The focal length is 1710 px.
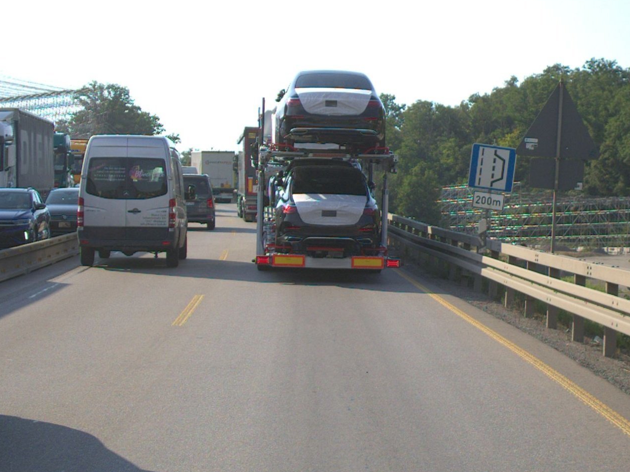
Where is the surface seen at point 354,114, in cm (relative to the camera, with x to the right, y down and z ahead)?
(68, -207, 2912)

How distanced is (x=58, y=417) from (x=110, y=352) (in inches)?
197

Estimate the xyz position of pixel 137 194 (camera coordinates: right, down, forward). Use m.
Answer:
(-3.41, -0.80, 32.86)

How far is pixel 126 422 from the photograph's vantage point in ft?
38.1

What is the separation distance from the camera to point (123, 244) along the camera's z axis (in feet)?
108

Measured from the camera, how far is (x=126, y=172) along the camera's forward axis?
32.8m

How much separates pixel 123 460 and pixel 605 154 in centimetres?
1469

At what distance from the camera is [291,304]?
2412cm

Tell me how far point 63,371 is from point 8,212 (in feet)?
81.6

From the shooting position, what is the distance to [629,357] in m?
17.5

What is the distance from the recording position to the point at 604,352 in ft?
59.2

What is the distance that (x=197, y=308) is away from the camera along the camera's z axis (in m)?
22.9

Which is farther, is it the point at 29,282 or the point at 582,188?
the point at 29,282

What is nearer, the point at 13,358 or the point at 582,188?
the point at 13,358

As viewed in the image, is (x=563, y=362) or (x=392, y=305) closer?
(x=563, y=362)

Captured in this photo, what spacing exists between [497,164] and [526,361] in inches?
604

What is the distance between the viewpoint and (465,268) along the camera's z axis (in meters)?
33.6

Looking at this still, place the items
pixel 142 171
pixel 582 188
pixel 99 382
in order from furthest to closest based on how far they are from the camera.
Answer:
pixel 142 171, pixel 582 188, pixel 99 382

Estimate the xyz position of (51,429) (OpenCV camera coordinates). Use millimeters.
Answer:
(-1738, 1269, 11305)

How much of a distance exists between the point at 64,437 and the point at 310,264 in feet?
61.1

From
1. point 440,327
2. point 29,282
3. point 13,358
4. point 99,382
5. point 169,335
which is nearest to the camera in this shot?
point 99,382

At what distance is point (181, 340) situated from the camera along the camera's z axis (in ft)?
59.2

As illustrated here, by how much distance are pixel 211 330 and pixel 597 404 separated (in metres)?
7.21
